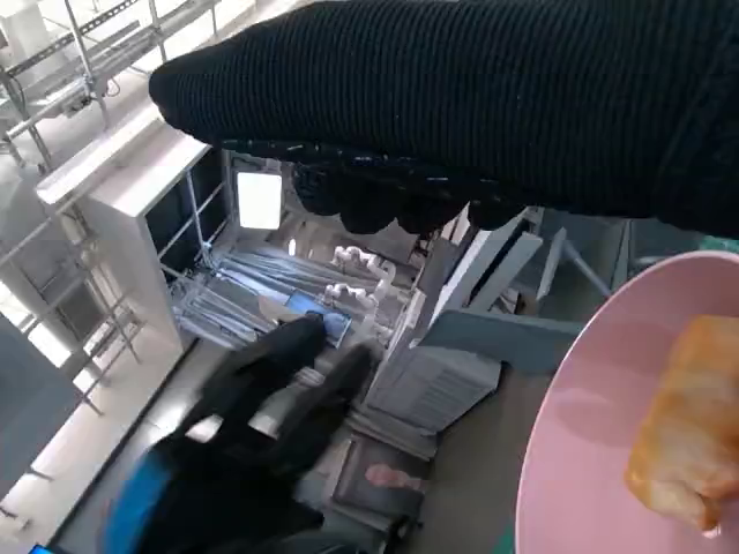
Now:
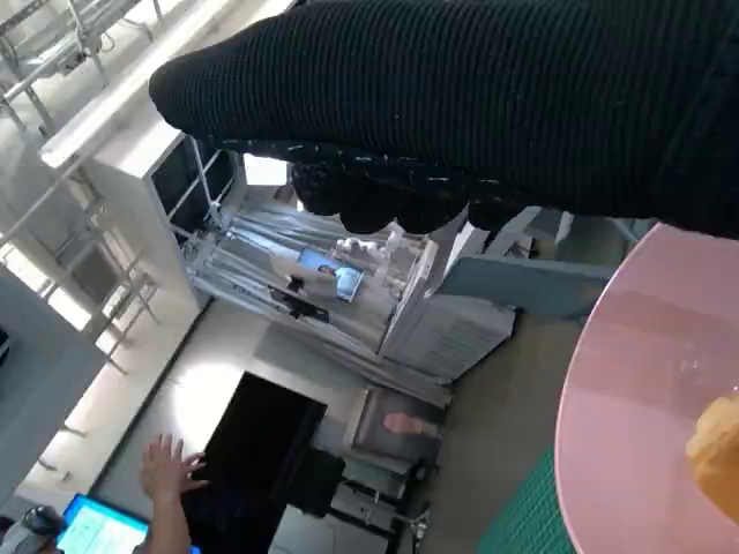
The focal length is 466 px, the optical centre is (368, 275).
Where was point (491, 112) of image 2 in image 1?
on the gripper
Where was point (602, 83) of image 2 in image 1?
on the gripper
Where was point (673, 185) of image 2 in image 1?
on the gripper
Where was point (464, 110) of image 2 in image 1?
on the gripper
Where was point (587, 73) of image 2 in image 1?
on the gripper
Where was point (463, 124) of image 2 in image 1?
on the gripper
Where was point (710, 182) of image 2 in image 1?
on the gripper
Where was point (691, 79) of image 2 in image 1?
on the gripper
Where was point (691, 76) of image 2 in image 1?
on the gripper
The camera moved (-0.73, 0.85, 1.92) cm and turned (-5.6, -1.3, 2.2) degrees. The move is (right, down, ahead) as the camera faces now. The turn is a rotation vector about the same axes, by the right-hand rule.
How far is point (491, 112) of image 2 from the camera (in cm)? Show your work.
Match in image 1: it moves with the camera, so can't triangulate
Depth by eye ≈ 6.7 cm
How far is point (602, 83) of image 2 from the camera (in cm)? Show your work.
Match in image 1: it moves with the camera, so can't triangulate
Depth by eye ≈ 6.0 cm
